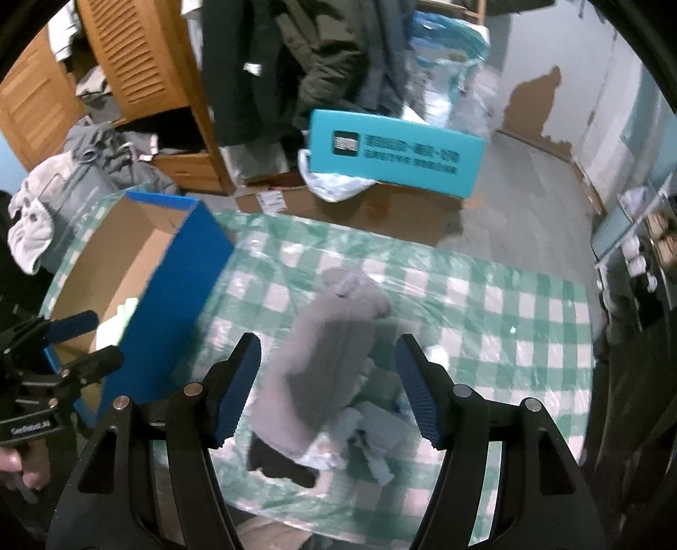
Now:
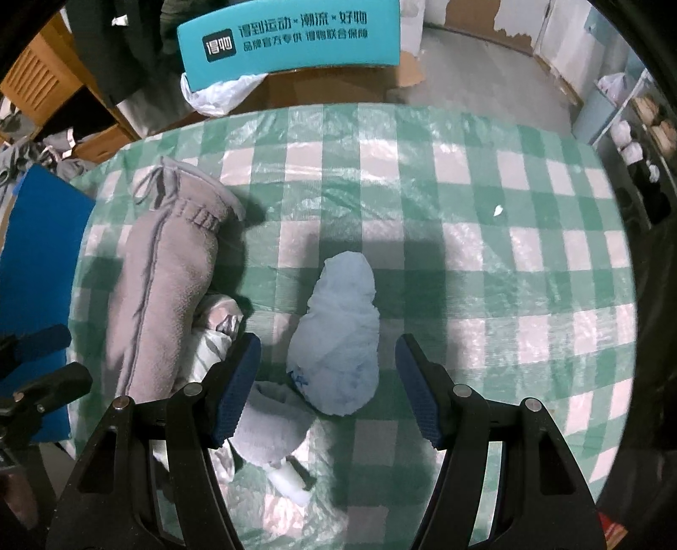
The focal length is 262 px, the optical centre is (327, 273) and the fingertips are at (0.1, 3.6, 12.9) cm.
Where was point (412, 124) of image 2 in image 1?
[479, 272]
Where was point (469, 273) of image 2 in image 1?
[490, 363]
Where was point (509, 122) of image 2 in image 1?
[532, 272]
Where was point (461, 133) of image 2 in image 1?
[504, 281]
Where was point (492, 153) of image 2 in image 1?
[517, 295]
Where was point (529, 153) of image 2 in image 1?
[539, 295]
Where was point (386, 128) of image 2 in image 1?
[465, 273]
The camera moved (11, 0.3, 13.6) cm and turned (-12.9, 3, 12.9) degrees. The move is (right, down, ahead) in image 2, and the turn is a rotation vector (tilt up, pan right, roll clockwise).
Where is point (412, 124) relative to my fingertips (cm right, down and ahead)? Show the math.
In image 1: (479, 272)
Lens distortion: too large to triangulate
Estimated depth ≈ 18.0 cm
Right of the camera ≈ 6.9 cm
Down from the camera ≈ -12.2 cm
Offset = (right, down, depth) - fingertips = (6.9, -12.2, 18.0) - (0.1, 3.6, 12.9) = (6.8, -15.8, 5.1) cm
Would closing now pinch that exact spot? no
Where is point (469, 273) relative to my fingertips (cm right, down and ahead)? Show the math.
In image 1: (490, 363)
Lens distortion: too large to triangulate
Estimated depth ≈ 16.5 cm
Right of the camera ≈ 10.0 cm
Down from the camera ≈ -0.1 cm
Offset = (right, down, depth) - fingertips = (10.0, -0.1, 16.5) - (0.1, 3.6, 12.9) = (9.9, -3.7, 3.6) cm
Would closing now pinch that exact spot? no
